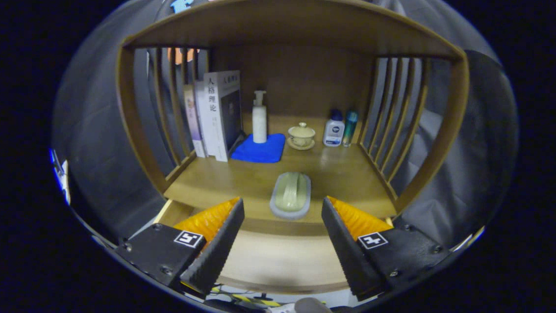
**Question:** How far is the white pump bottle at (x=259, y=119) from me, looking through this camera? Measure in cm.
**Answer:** 48.0 cm

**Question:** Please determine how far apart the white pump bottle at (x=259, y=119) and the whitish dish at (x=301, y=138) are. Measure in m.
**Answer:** 0.146 m

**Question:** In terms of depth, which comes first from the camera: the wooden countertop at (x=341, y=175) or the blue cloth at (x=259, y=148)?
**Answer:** the wooden countertop

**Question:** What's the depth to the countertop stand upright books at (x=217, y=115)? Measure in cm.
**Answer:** 34.8 cm

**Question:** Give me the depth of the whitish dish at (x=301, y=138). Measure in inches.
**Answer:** 18.3 in

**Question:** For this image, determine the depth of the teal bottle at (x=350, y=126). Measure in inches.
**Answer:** 19.5 in

